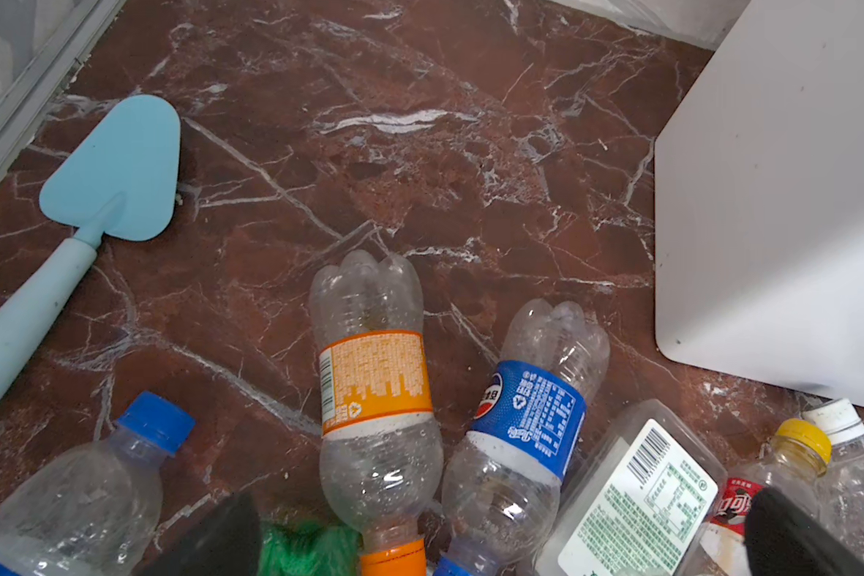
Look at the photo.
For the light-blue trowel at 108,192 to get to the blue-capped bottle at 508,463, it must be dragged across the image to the right.
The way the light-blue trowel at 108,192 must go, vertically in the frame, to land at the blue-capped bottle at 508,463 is down.
